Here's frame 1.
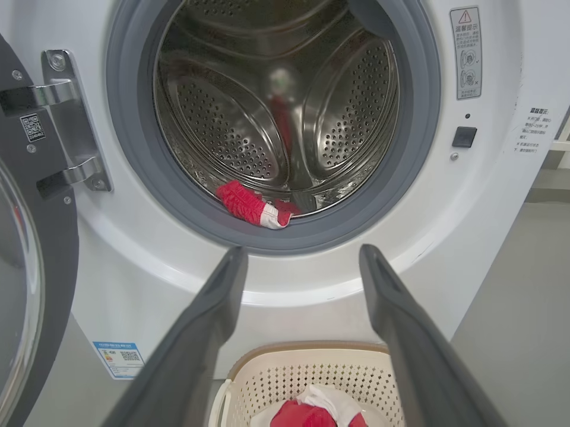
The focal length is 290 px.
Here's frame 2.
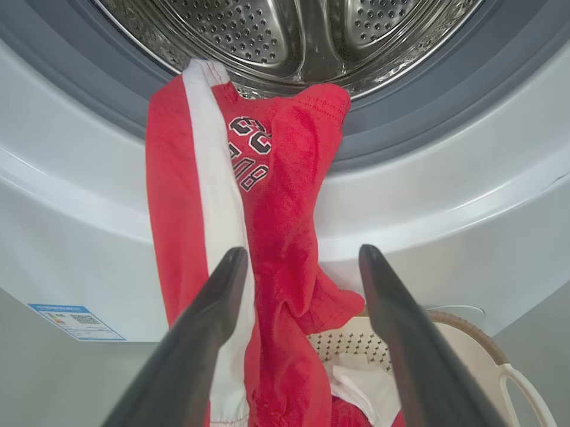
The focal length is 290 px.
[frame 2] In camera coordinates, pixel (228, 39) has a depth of 49 centimetres.
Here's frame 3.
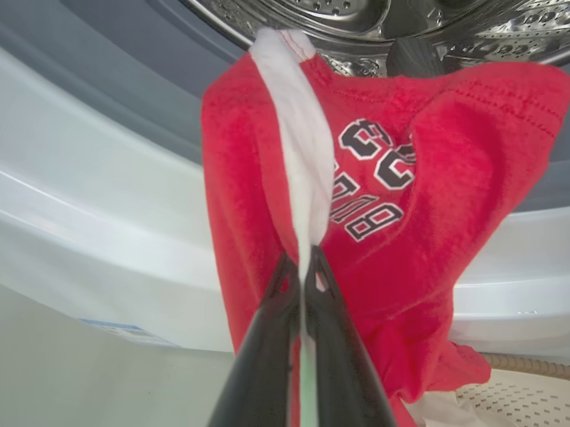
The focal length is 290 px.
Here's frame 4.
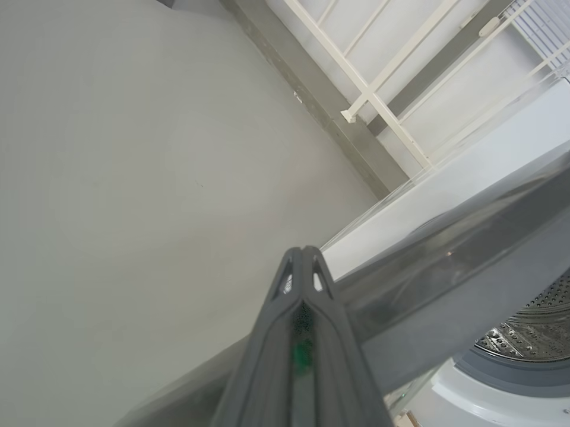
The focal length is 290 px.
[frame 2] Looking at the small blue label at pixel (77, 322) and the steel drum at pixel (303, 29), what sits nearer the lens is the small blue label.
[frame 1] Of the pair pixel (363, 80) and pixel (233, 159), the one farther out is pixel (233, 159).
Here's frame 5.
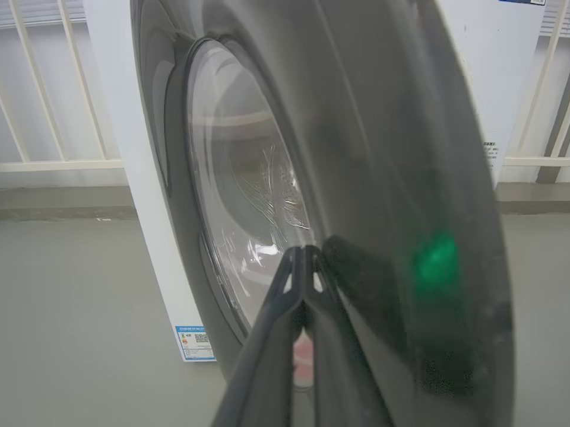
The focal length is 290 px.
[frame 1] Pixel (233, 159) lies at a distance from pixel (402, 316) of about 68 centimetres.
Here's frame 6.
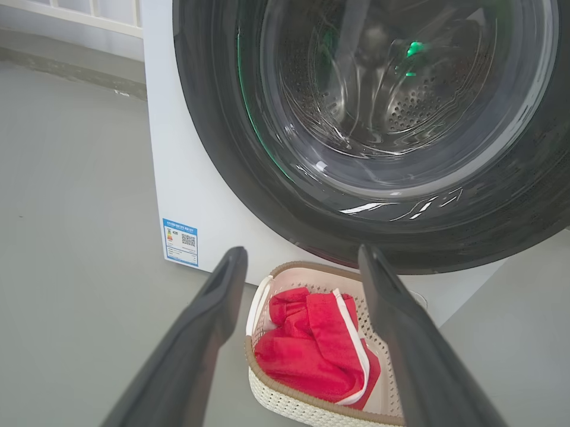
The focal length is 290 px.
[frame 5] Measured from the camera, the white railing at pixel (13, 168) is 138 centimetres away.
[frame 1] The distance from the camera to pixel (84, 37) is 27 centimetres.
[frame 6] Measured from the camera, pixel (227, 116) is 39 centimetres away.
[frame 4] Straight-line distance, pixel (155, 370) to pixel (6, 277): 32 centimetres.
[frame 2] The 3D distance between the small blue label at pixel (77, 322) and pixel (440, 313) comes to 44 centimetres.
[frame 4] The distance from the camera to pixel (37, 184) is 65 centimetres.
